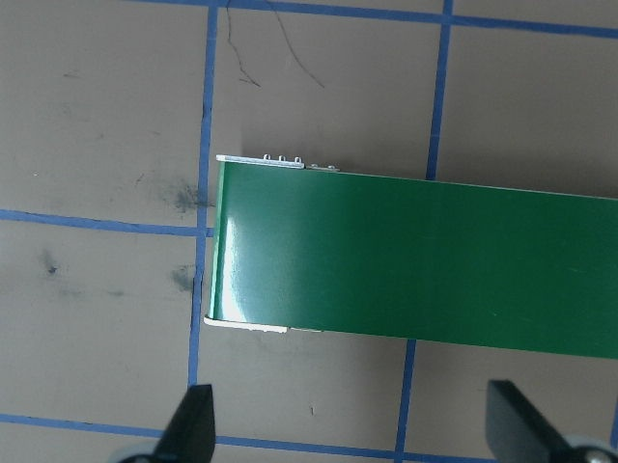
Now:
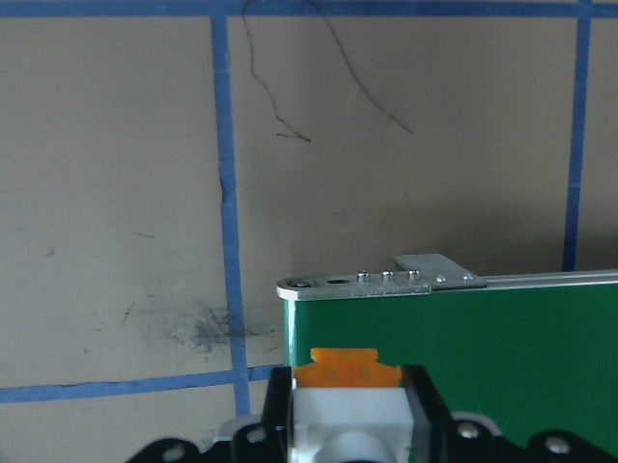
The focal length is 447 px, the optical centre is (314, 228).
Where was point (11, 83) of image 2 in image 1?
[94, 35]
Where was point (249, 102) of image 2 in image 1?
[225, 59]
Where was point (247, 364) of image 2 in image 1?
[206, 225]
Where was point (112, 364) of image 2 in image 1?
[125, 211]
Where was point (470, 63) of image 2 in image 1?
[366, 47]
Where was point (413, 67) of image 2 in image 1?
[329, 46]
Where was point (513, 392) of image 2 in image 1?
[354, 244]
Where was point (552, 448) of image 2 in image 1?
on the gripper
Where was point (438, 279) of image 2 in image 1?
[312, 164]
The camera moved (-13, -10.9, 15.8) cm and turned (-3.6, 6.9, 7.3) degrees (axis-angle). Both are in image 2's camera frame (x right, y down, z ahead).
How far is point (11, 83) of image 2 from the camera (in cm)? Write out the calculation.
Same point in image 1: (94, 35)
Lens distortion: small
Without the rotation = (94, 35) rotated by (3.6, -6.9, -7.3) degrees = (-13, 21)
Parallax in y = 21 - 83 = -62 px
Pixels from centre = 21 - 228 = -207 px
Depth = (focal length * move down - pixels from centre * move ahead) / parallax = (447 * (-10.9) - (-207) * 15.8) / (-62) = (-4872.3 - (-3270.6)) / (-62) = -1601.7 / (-62) = 25.8 cm
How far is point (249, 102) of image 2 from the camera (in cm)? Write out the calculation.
Same point in image 1: (225, 59)
Lens distortion: small
Without the rotation = (225, 59) rotated by (3.6, -6.9, -7.3) degrees = (140, 37)
Parallax in x = 140 - 249 = -109 px
Pixels from centre = 140 - 314 = -174 px
Depth = (focal length * move right - pixels from centre * move ahead) / parallax = (447 * (-13) - (-174) * 15.8) / (-109) = (-5811 - (-2749.2)) / (-109) = -3061.8 / (-109) = 28.1 cm
